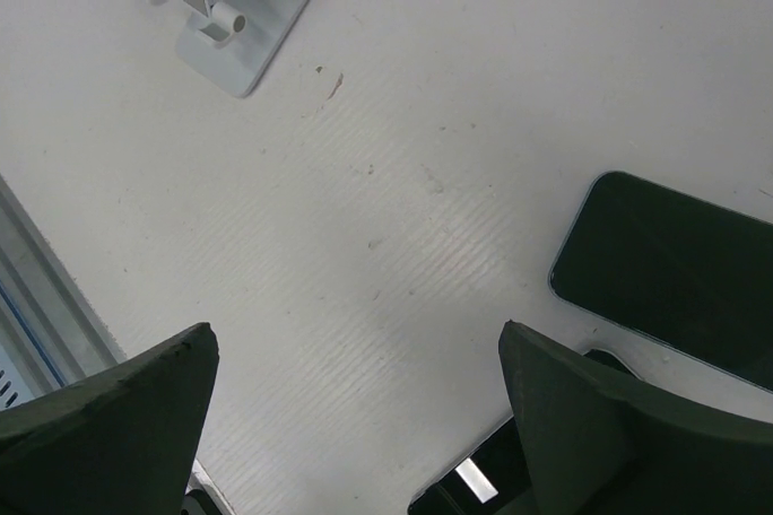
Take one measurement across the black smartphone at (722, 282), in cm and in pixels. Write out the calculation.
Actual size ≈ 7.0 cm
Endpoints: (691, 355), (751, 218)
Size in pixels = √((751 − 691)² + (355 − 218)²) = 150 px
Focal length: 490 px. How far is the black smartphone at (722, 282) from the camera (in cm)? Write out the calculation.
Distance from the camera = focal length × actual size / size in pixels = 490 × 7.0 / 150 = 22.9 cm
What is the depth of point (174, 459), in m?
0.114
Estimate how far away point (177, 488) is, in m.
0.117
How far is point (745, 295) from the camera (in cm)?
22.8
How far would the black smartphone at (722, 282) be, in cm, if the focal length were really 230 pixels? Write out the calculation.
Distance from the camera = focal length × actual size / size in pixels = 230 × 7.0 / 150 = 10.7 cm
